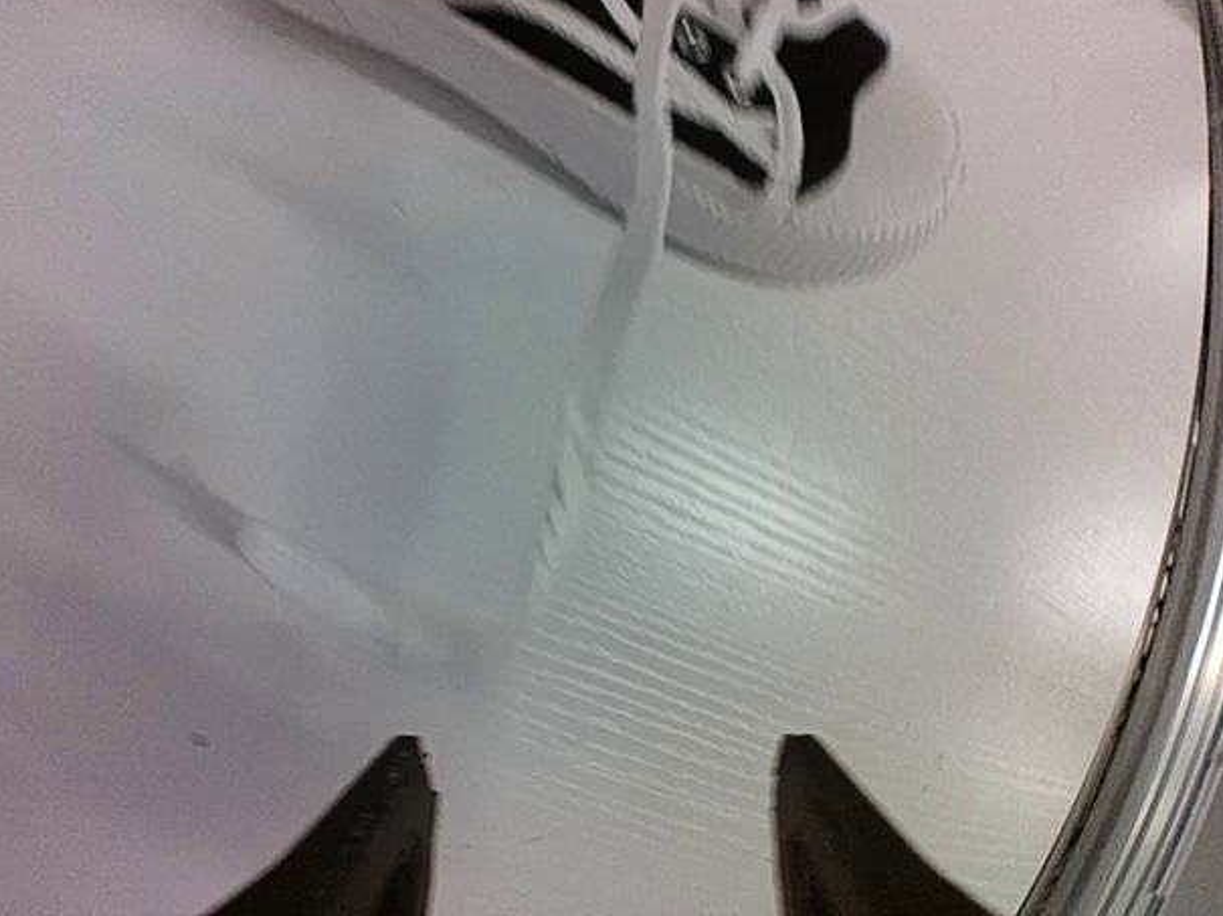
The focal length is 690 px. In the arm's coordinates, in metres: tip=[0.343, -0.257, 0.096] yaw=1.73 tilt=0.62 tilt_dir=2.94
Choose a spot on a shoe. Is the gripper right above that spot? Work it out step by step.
Shoe: at (829, 138)
Where the gripper would land: (528, 654)
Offset right in the picture ≈ 0.071 m
Offset up in the picture ≈ 0.138 m
Picture right, in the arm's axes = (cos(yaw), sin(yaw)) = (cos(1.73), sin(1.73)) = (-0.159, 0.987)
Picture up, in the arm's axes = (-sin(yaw), cos(yaw)) = (-0.987, -0.159)
Move = offset right · picture right + offset up · picture up = 0.071 · (-0.159, 0.987) + 0.138 · (-0.987, -0.159) = (-0.147, 0.048) m
Target = tip + move = (0.343, -0.257) + (-0.147, 0.048) = (0.196, -0.209) m
Distance to move = √((-0.147)² + 0.048²) = 0.155 m
Lined up (within 0.02 m)? 0.155 ≥ 0.02, so no
